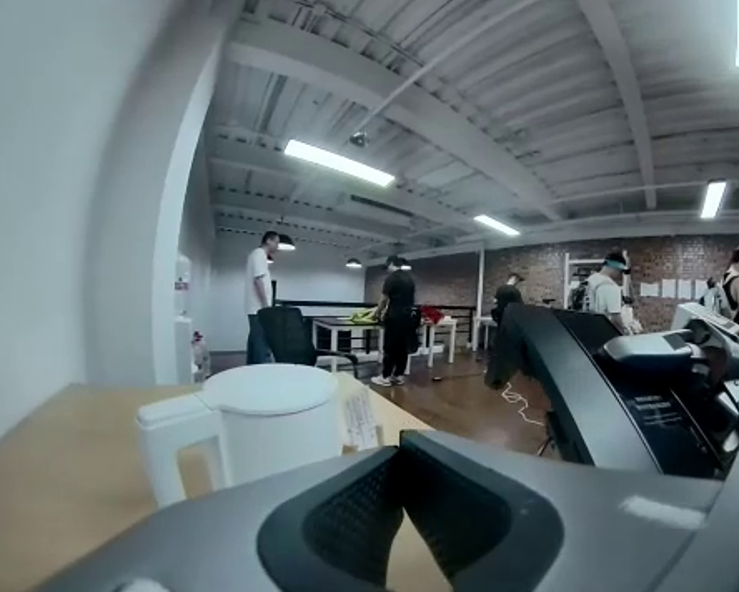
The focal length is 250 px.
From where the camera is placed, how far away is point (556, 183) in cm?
306.2

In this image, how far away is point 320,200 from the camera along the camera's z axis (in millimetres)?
4827

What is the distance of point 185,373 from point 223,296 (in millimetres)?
3985

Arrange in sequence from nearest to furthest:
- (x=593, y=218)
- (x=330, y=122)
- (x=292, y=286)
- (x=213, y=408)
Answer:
(x=213, y=408), (x=330, y=122), (x=593, y=218), (x=292, y=286)

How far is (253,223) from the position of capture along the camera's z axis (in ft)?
17.225

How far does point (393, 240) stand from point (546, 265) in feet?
10.648

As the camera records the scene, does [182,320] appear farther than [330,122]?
No

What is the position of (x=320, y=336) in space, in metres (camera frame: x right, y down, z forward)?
(-0.721, 0.590, 3.614)

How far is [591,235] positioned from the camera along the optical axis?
3.478m

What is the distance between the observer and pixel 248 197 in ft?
14.964

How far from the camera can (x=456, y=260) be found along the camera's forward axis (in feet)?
17.927

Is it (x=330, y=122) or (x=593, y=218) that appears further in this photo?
(x=593, y=218)

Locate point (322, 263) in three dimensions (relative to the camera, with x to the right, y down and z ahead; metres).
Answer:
(-1.044, -0.715, 5.480)

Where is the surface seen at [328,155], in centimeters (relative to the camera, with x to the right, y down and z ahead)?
(-39.9, -131.7, 219.5)

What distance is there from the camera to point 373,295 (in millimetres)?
5577

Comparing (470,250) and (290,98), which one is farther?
(470,250)

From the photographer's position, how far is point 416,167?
3340 millimetres

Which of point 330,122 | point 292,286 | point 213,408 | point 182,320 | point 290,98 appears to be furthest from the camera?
point 292,286

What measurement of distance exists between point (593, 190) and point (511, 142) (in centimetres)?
196.1

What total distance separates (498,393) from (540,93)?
3.143 meters

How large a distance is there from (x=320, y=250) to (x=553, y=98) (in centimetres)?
482.2

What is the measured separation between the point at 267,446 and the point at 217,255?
5890 millimetres

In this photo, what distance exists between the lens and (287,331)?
1.601m
